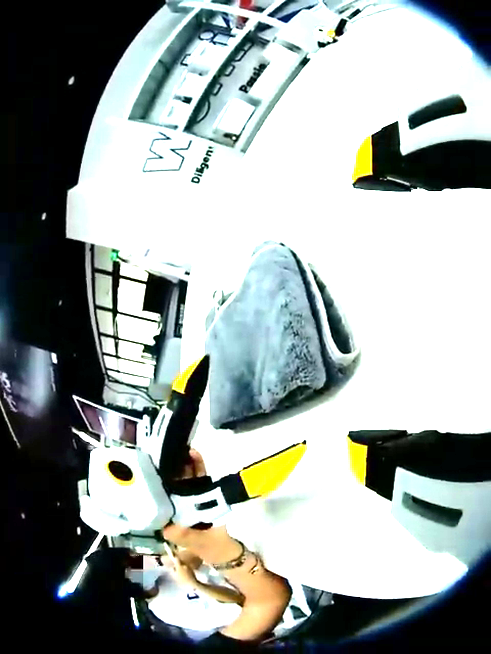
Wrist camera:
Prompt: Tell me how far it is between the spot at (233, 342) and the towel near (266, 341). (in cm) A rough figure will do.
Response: 8cm.

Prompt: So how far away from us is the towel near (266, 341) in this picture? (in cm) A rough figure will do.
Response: 19cm.

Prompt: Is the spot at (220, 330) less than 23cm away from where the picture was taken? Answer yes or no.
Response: No.

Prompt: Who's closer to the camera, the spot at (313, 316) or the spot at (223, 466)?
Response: The spot at (313, 316).

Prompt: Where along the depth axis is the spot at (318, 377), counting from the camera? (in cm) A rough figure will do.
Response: 14cm.

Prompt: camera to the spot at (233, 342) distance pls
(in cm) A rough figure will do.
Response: 26cm.

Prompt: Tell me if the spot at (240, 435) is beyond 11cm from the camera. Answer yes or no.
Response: Yes.

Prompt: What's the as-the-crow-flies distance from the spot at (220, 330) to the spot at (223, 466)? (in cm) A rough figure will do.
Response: 24cm.

